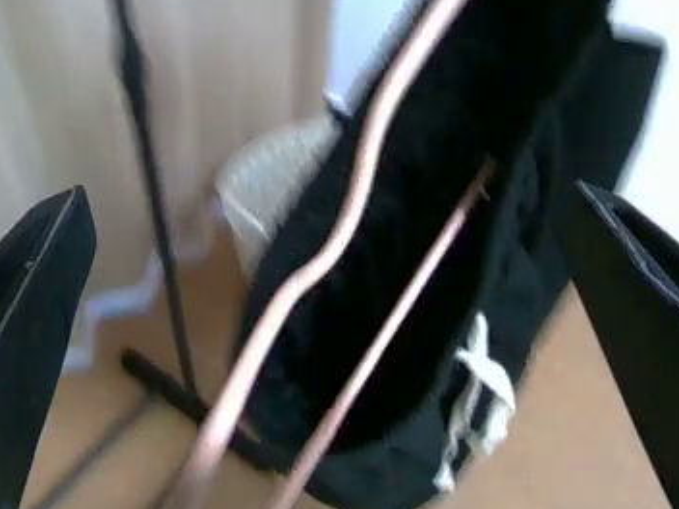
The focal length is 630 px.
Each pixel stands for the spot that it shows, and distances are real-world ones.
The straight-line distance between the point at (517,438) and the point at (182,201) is three feet.
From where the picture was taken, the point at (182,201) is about four feet away.
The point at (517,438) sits four feet from the camera.
